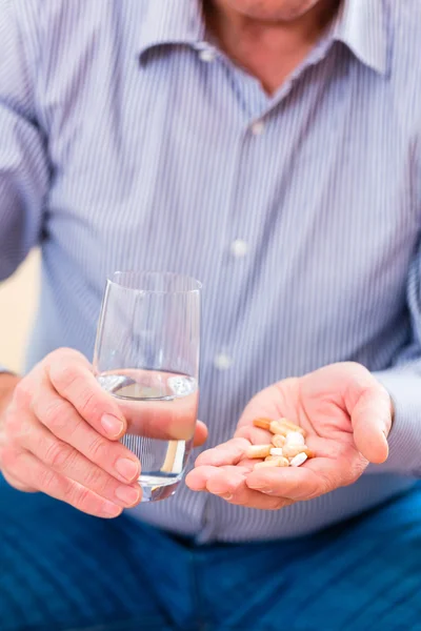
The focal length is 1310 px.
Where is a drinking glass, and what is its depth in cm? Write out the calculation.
Position in the image: (153, 370)
Edge pixels: (144, 271), (161, 499)
Apparent span = √((161 − 144)² + (499 − 271)²) = 229 px
Physical span ≈ 14.0 cm
Distance = focal length × physical span / apparent span = 1310 × 14.0 / 229 = 80.1 cm
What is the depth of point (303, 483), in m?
0.781
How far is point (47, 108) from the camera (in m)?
1.050
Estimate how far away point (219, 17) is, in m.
1.065
